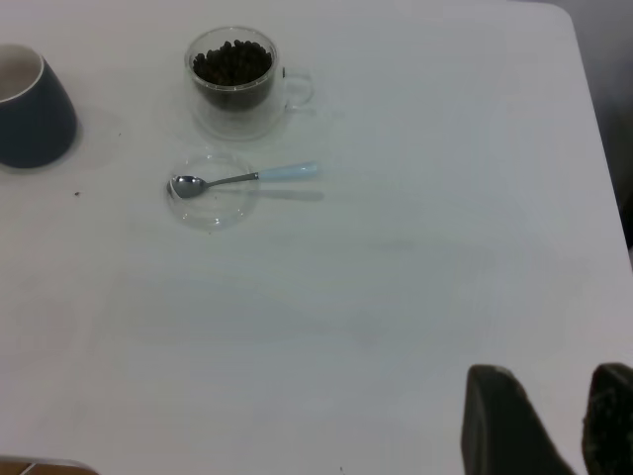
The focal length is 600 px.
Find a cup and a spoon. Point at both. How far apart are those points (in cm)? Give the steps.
Cup: at (38, 119), depth ≈ 54.6 cm
Spoon: at (188, 187), depth ≈ 58.0 cm
Gap in the image plane ≈ 14.0 cm
Depth gap = 58.0 − 54.6 = 3.4 cm
Straight-line distance = √(gap in the image plane² + depth gap²) = √(14.0² + 3.4²) = 14.4 cm
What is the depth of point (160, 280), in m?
0.531
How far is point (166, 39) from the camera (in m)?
0.693
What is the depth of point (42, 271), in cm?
53.4
